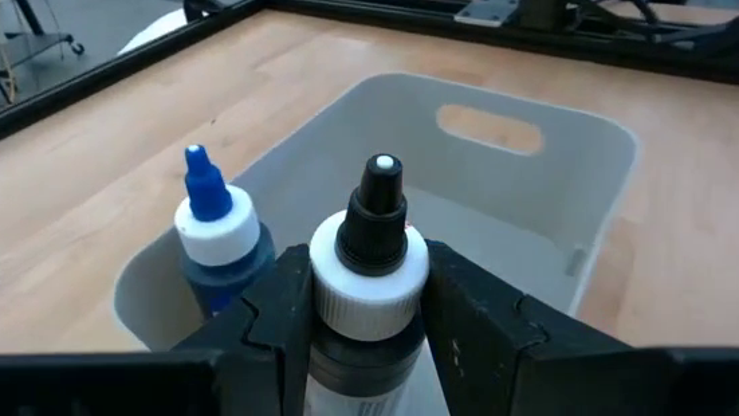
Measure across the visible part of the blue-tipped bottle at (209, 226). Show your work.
True size ≈ 2.6 cm
Endpoints: (181, 240), (252, 206)
Apparent size = √((252 - 181)² + (240 - 206)²) = 79 px
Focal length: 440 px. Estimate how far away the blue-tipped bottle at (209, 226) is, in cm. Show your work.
Distance = focal length × true size / apparent size = 440 × 2.6 / 79 = 14.5 cm
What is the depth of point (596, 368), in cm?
4.6
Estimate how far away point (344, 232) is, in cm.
9.6
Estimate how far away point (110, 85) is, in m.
0.479
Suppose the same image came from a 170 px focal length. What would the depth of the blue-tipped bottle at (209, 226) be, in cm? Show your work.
Distance = focal length × true size / apparent size = 170 × 2.6 / 79 = 5.6 cm
